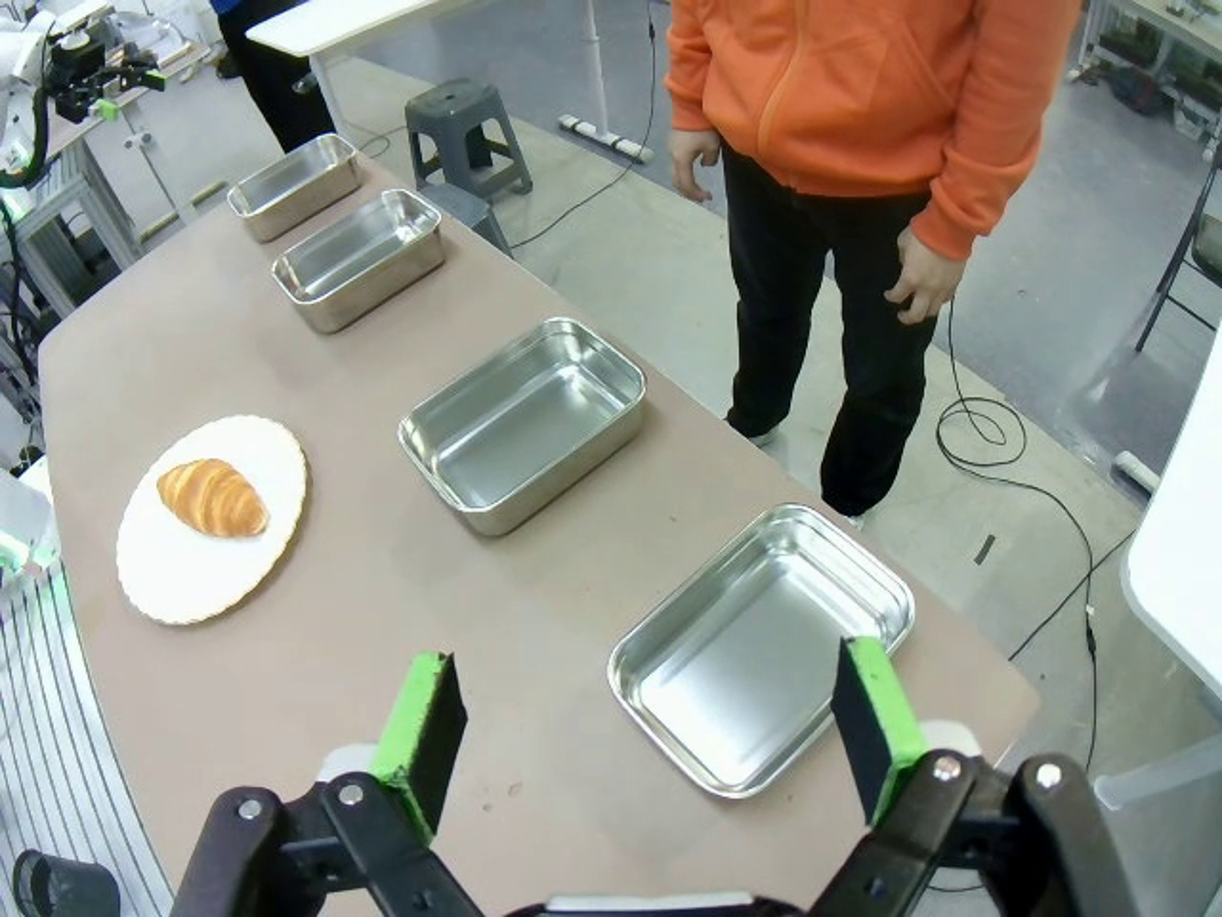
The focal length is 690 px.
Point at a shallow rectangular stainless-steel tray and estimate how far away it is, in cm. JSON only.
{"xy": [728, 673], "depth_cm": 45.3}
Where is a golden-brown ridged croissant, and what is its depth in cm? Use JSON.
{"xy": [205, 491], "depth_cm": 54.6}
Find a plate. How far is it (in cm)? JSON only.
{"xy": [184, 574], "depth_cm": 53.3}
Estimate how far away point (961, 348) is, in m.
1.66
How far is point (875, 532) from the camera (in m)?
1.44
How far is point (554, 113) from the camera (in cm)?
255.8
